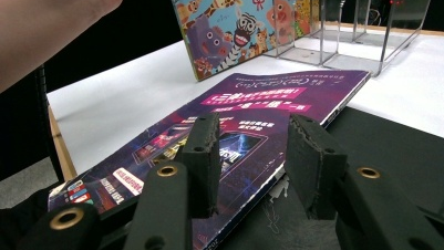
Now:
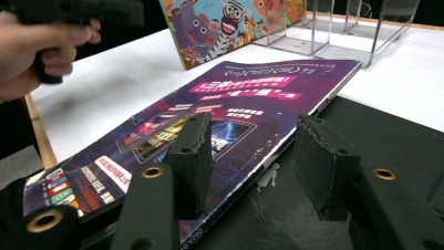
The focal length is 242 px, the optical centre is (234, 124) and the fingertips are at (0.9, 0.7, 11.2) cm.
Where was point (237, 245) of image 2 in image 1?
out of view
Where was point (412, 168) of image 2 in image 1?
[424, 179]
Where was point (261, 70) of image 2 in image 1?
[271, 81]
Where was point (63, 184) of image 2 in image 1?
[84, 195]
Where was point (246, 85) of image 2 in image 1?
[256, 97]
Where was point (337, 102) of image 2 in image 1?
[348, 113]
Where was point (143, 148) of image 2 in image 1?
[158, 160]
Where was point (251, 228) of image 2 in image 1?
[265, 239]
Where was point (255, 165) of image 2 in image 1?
[267, 176]
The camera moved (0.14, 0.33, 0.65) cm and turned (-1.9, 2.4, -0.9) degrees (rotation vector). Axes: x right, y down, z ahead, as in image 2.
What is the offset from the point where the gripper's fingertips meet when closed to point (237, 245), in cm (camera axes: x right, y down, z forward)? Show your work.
Match in image 1: out of view, so can't triangulate
Depth ≈ 11.8 cm
Right of the camera = (x − centre x) × depth / focal length = (237 − 234) × 11.8 / 242 = 0.1 cm
Down from the camera = (y − centre y) × depth / focal length = (245 − 124) × 11.8 / 242 = 5.9 cm
Offset = (right, down, depth) − fingertips = (0.1, 5.9, 11.8) − (0.9, 0.7, 11.2) = (-0.8, 5.2, 0.6) cm
Between the fingers? no
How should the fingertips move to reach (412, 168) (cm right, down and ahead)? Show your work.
Match in image 1: (424, 179)
Lens distortion: small
Without the rotation = (424, 179) rotated by (1.9, -2.4, 0.9) degrees = (406, 172)
Shift in x = 406 − 412 = -6 px, too small to triangulate
Depth ≈ 13.7 cm
Right of the camera = (x − centre x) × depth / focal length = (412 − 234) × 13.7 / 242 = 10.1 cm
Down from the camera = (y − centre y) × depth / focal length = (168 − 124) × 13.7 / 242 = 2.5 cm
Offset = (right, down, depth) − fingertips = (10.1, 2.5, 13.7) − (0.9, 0.7, 11.2) = (9.2, 1.8, 2.5) cm
Between the fingers? no
